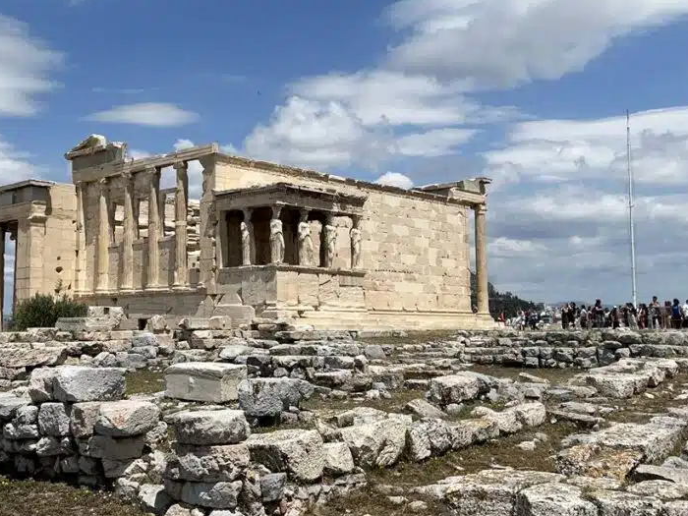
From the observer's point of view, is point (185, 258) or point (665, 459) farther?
point (185, 258)

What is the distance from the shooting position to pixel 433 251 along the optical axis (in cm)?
3799

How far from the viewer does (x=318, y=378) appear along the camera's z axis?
13451 mm

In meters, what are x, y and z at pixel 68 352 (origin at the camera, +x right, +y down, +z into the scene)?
(-5.73, 1.96, 17.55)

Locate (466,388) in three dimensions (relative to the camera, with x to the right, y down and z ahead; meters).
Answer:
(1.67, 1.79, 11.86)

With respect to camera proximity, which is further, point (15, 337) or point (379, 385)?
point (15, 337)

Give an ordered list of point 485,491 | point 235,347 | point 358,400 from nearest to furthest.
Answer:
point 485,491 < point 358,400 < point 235,347

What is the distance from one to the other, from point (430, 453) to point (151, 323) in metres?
15.2

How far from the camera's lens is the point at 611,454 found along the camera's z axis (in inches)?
292

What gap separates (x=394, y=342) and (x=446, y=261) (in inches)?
647

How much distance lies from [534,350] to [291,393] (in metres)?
10.7

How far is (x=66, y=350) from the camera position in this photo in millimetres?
17122

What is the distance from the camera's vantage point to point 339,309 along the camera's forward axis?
2924 centimetres

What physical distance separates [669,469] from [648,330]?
19.1 meters

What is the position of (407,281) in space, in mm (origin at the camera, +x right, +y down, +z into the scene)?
(2658, 994, 36383)

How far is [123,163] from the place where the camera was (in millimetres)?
32264

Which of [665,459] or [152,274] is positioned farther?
[152,274]

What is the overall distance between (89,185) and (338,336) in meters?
16.2

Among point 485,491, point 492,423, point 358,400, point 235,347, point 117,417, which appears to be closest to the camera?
point 485,491

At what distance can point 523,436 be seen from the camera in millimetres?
9427

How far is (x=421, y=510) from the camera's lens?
663 centimetres

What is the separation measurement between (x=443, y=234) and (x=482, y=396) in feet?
88.2

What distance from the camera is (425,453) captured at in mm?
8112
